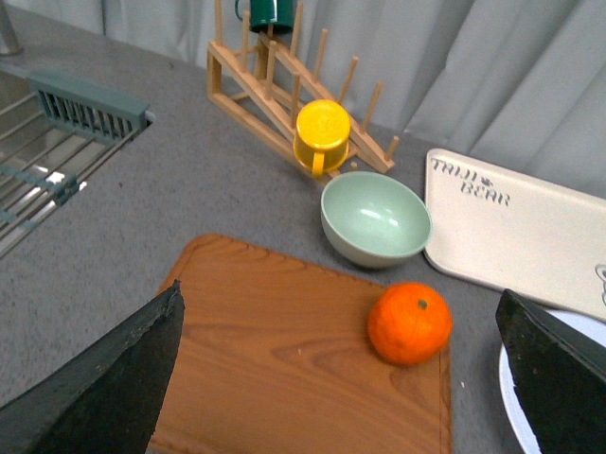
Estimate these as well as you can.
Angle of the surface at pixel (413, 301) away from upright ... 76°
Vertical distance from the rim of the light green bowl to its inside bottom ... 5.0 cm
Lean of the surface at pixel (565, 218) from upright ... 89°
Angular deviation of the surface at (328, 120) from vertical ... 53°
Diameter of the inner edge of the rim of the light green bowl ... 13.2 cm
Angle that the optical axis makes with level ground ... 45°
